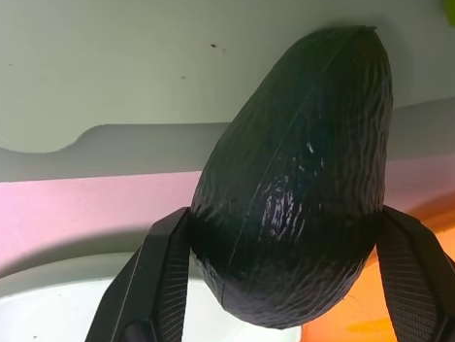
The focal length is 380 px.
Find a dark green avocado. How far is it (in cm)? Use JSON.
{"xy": [286, 210], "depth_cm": 10.0}
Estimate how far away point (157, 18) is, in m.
0.11
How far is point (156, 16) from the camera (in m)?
0.11
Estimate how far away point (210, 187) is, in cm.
11.2
